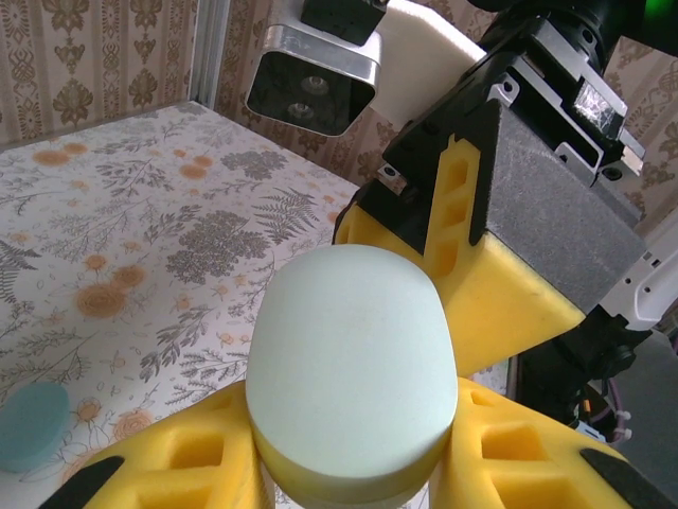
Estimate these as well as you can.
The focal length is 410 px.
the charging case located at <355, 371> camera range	7.2 cm.
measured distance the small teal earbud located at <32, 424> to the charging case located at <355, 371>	32.9 cm.
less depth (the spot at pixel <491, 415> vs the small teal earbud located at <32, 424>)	The spot at pixel <491, 415>.
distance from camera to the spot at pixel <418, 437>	6.6 cm.
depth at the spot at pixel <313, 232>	62.0 cm.
